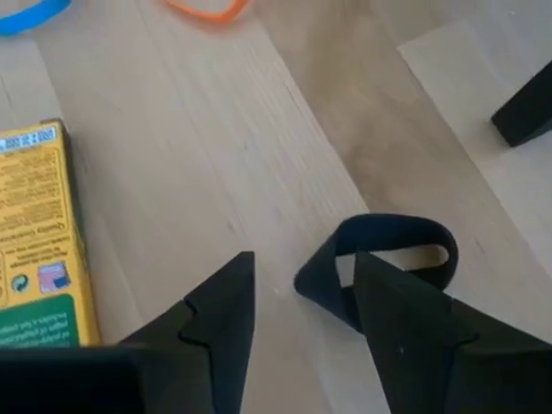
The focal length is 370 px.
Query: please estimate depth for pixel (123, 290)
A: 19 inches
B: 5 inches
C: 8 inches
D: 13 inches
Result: B: 5 inches
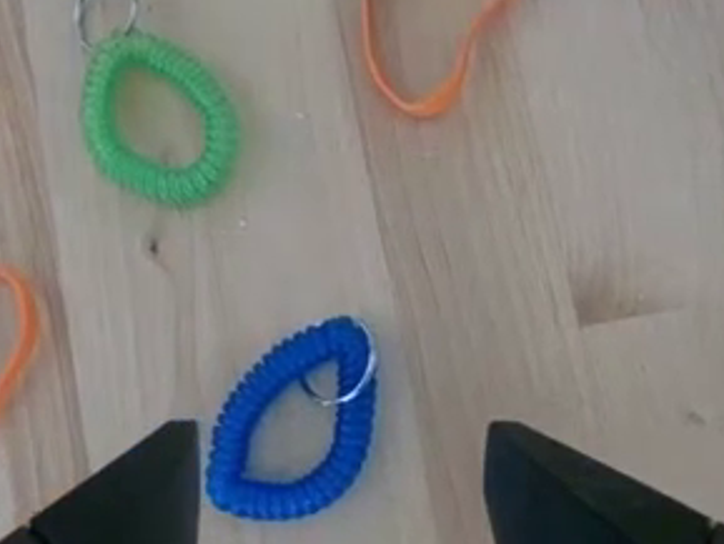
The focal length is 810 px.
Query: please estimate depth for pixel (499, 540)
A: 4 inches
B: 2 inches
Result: A: 4 inches
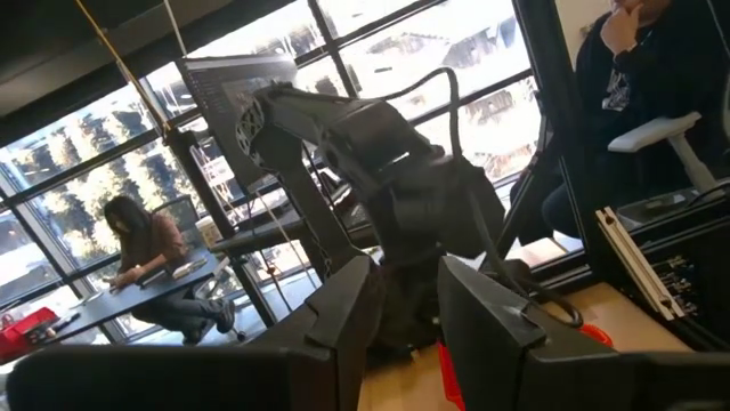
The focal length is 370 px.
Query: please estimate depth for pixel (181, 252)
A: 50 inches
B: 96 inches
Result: B: 96 inches
